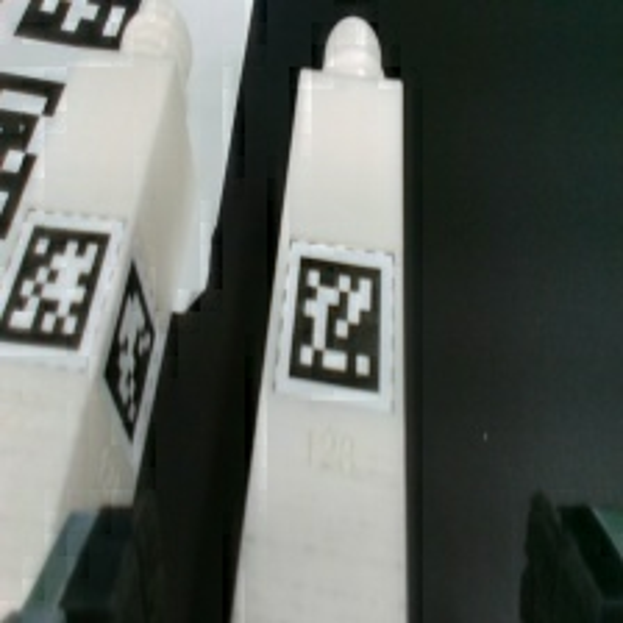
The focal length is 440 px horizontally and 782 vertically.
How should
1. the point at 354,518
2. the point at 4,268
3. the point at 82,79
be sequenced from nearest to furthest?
the point at 354,518
the point at 4,268
the point at 82,79

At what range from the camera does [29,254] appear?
107 mm

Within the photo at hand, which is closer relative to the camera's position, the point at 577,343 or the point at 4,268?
the point at 4,268

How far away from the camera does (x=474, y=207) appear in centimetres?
15.5

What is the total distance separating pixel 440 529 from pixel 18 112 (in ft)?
0.575

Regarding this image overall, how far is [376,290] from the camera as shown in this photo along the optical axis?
10.4cm

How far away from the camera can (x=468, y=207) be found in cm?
15.5

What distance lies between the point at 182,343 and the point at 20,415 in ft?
0.157

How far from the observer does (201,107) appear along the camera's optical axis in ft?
0.569

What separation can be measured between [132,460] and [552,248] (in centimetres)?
13.6

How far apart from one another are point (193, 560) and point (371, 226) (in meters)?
0.065

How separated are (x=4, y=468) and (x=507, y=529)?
0.379ft

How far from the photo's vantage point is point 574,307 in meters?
0.140

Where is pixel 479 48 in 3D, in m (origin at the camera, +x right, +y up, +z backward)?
(0.070, 0.062, -0.188)

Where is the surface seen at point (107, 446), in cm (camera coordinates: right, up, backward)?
(-4.8, -1.8, -10.2)

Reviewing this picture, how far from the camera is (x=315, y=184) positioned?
11.6 centimetres

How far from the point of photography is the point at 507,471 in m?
0.120

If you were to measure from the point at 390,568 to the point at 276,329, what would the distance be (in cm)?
3.8

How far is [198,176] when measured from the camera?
0.526 ft

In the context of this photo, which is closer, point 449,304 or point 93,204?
point 93,204

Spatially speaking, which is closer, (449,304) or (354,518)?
(354,518)

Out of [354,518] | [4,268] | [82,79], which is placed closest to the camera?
[354,518]

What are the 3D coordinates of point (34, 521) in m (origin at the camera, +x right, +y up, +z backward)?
(-0.053, -0.023, -0.083)
